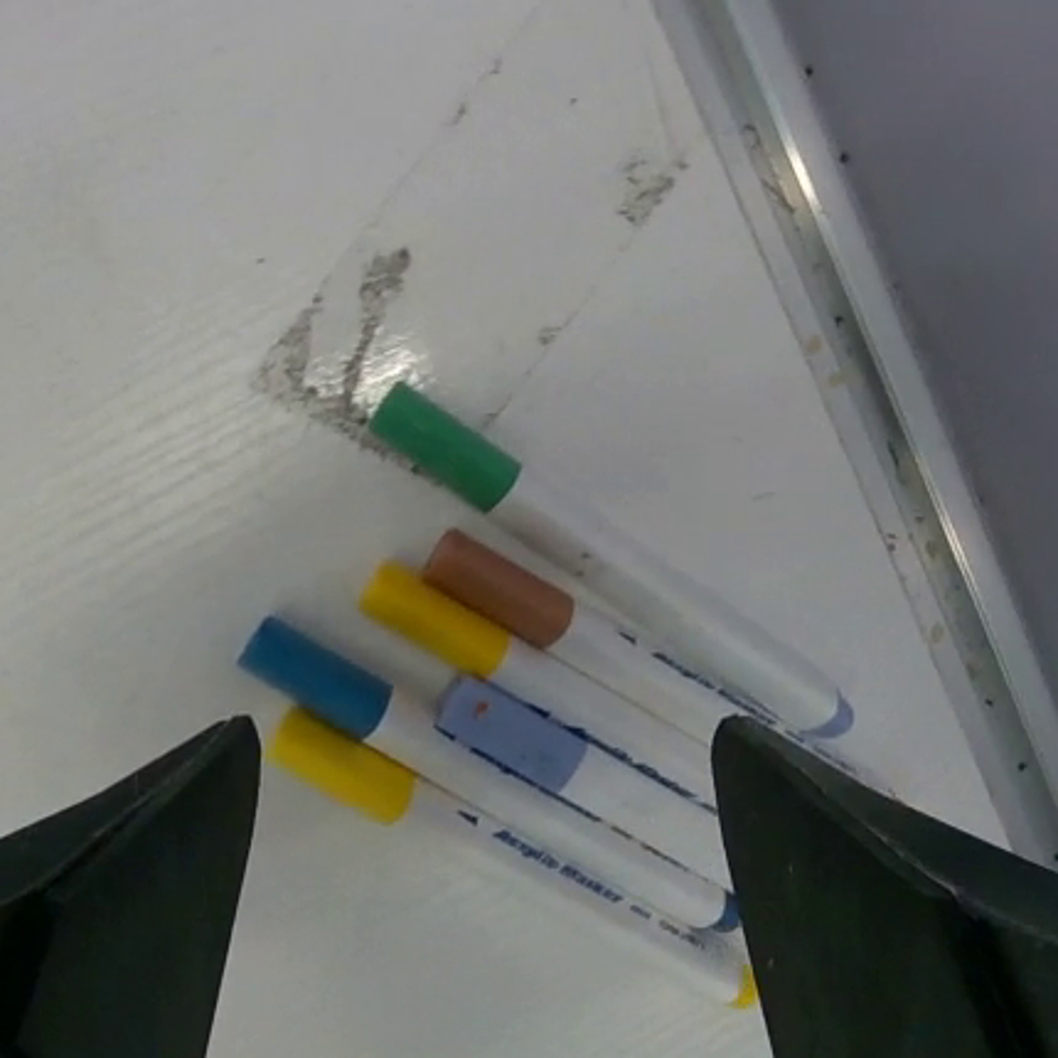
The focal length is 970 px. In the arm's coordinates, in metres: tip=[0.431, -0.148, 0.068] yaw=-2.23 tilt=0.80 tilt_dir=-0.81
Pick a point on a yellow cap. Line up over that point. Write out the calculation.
Yellow cap: pixel (399, 596)
Going straight down, the gripper lands at: (447, 651)
Error right in the picture ≈ -0.009 m
Error up in the picture ≈ 0.012 m
Picture right, in the arm's axes = (cos(yaw), sin(yaw)) = (cos(-2.23), sin(-2.23)) = (-0.612, -0.790)
Picture up, in the arm's axes = (-sin(yaw), cos(yaw)) = (0.790, -0.612)
Move = error right × picture right + error up × picture up = -0.009 × (-0.612, -0.790) + 0.012 × (0.790, -0.612) = (0.015, 0.000) m
New position = tip + move = (0.431, -0.148) + (0.015, 0.000) = (0.446, -0.148) m
Distance to move = √(0.015² + 0.000²) = 0.015 m
Lined up before the move (within 0.02 m)? 0.015 < 0.02, so yes
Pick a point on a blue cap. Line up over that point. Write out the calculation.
Blue cap: pixel (328, 682)
Going straight down, the gripper lands at: (447, 651)
Error right in the picture ≈ -0.024 m
Error up in the picture ≈ -0.006 m
Picture right, in the arm's axes = (cos(yaw), sin(yaw)) = (cos(-2.23), sin(-2.23)) = (-0.612, -0.790)
Picture up, in the arm's axes = (-sin(yaw), cos(yaw)) = (0.790, -0.612)
Move = error right × picture right + error up × picture up = -0.024 × (-0.612, -0.790) + (-0.006) × (0.790, -0.612) = (0.010, 0.023) m
New position = tip + move = (0.431, -0.148) + (0.010, 0.023) = (0.441, -0.125) m
Distance to move = √(0.010² + 0.023²) = 0.025 m
Lined up before the move (within 0.02 m)? 0.025 ≥ 0.02, so no
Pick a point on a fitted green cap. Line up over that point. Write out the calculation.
Fitted green cap: pixel (426, 434)
Going straight down, the gripper lands at: (447, 651)
Error right in the picture ≈ -0.004 m
Error up in the picture ≈ 0.044 m
Picture right, in the arm's axes = (cos(yaw), sin(yaw)) = (cos(-2.23), sin(-2.23)) = (-0.612, -0.790)
Picture up, in the arm's axes = (-sin(yaw), cos(yaw)) = (0.790, -0.612)
Move = error right × picture right + error up × picture up = -0.004 × (-0.612, -0.790) + 0.044 × (0.790, -0.612) = (0.037, -0.024) m
New position = tip + move = (0.431, -0.148) + (0.037, -0.024) = (0.468, -0.172) m
Distance to move = √(0.037² + (-0.024)²) = 0.044 m
Lined up before the move (within 0.02 m)? 0.044 ≥ 0.02, so no
